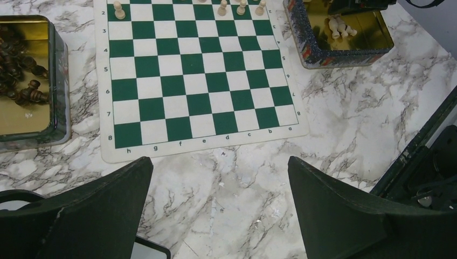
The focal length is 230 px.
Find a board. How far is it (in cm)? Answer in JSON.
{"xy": [199, 93], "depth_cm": 38.6}
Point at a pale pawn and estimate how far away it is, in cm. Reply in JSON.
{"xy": [221, 11], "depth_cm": 43.6}
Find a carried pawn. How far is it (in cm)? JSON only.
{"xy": [259, 10], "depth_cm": 45.7}
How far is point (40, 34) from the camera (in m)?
0.34
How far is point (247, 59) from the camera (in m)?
0.42
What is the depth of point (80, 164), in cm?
31.9
